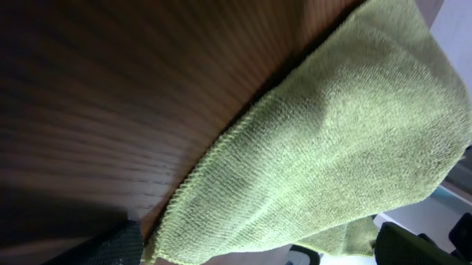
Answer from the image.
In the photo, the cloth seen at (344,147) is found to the right of the gripper.
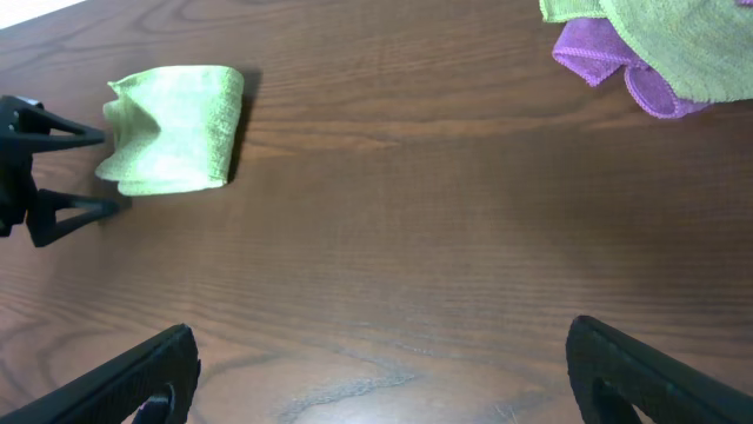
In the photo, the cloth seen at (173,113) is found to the left of the gripper.
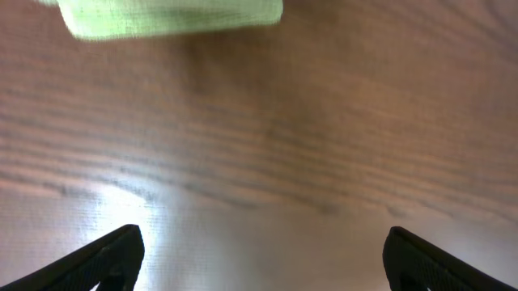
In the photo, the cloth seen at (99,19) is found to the left of the gripper.
